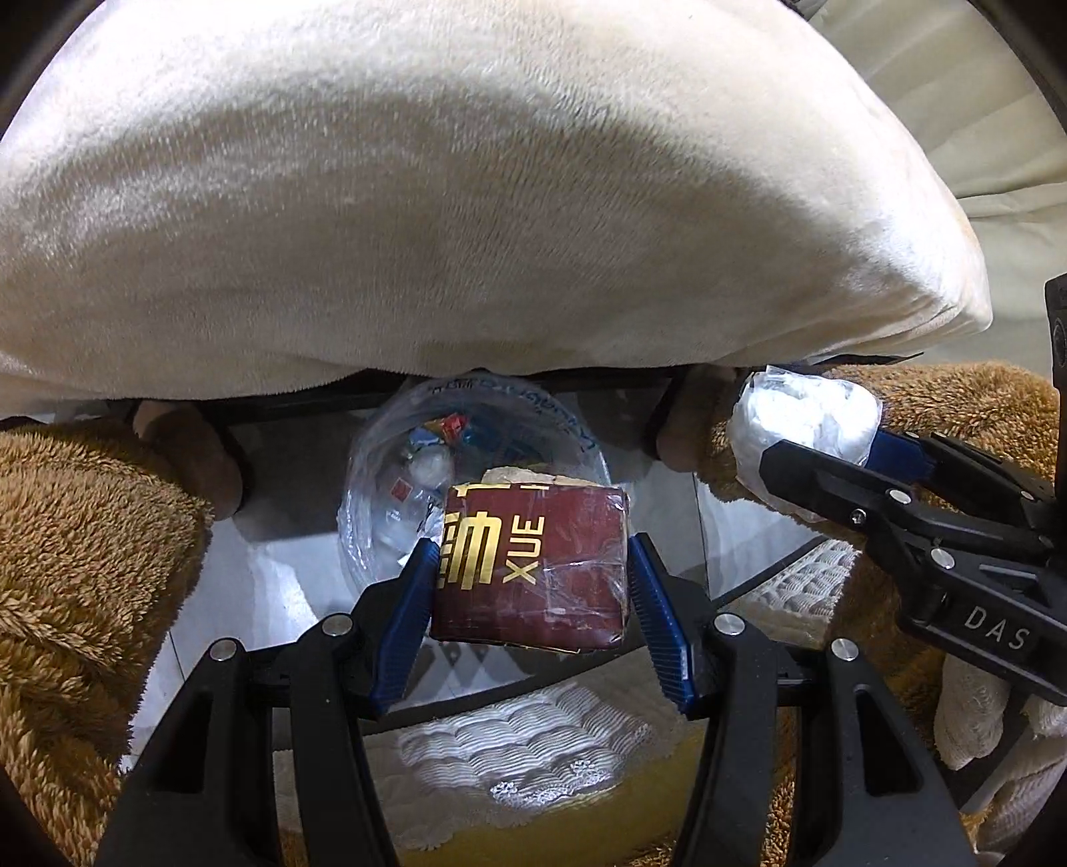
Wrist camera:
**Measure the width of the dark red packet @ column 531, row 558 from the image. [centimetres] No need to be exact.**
5 cm

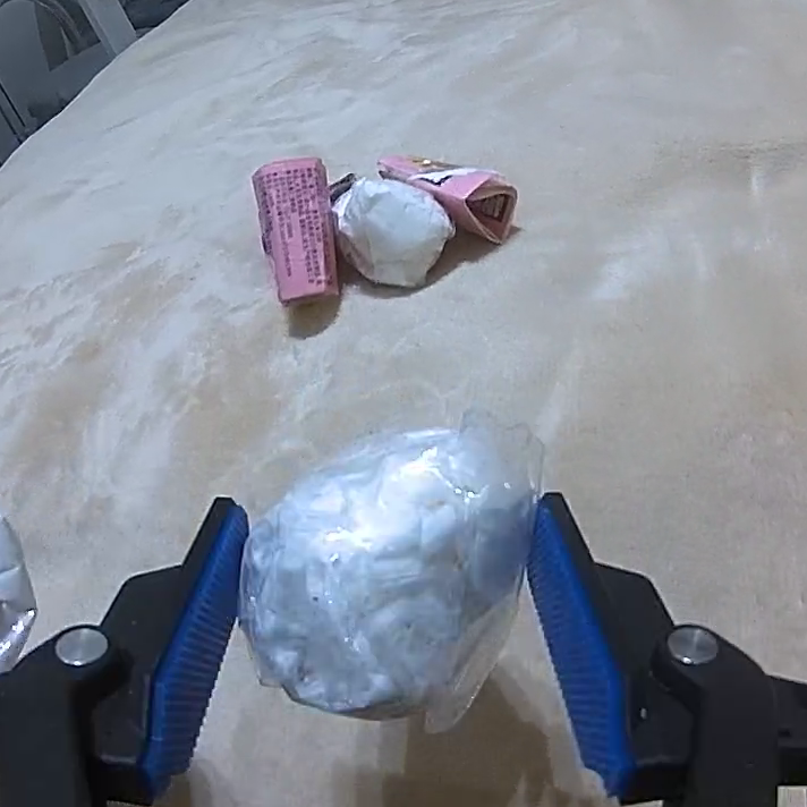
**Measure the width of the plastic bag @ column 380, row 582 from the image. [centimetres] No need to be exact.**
5 cm

